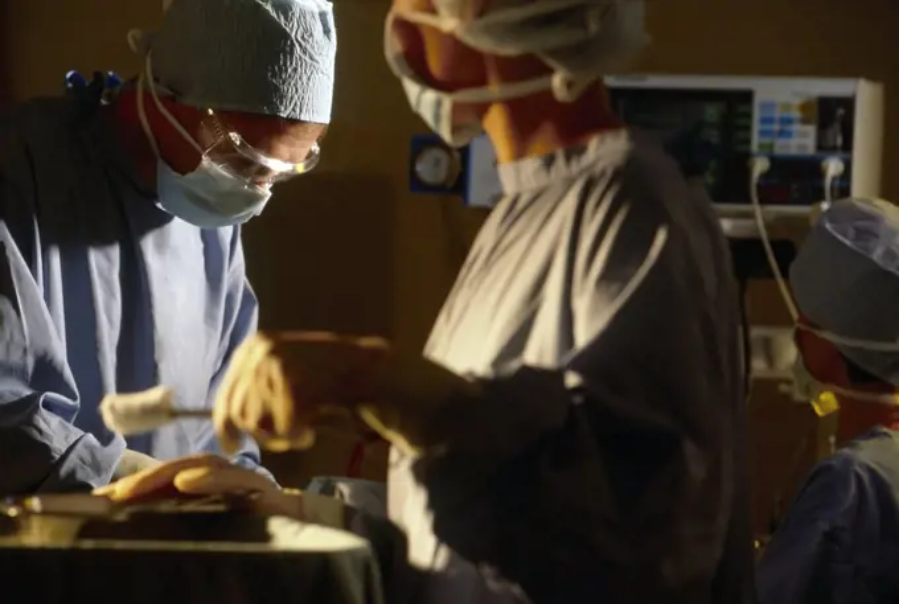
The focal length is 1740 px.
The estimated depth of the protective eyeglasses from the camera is 2.4 m.
